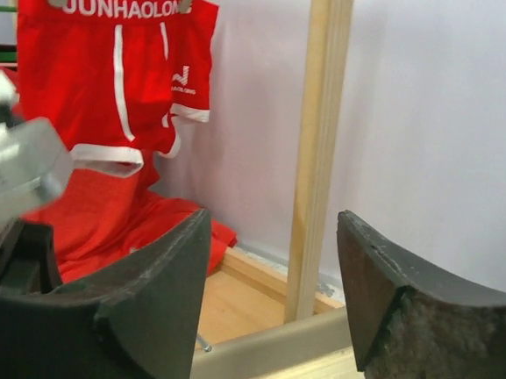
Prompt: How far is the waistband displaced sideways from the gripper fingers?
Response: Left by 18.5 cm.

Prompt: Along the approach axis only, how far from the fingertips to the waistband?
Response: 29.4 cm.

